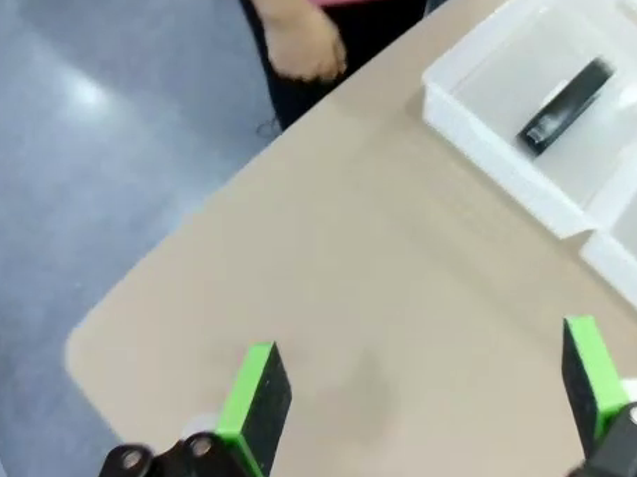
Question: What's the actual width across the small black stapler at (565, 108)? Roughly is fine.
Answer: Around 0.04 m, I'd say.

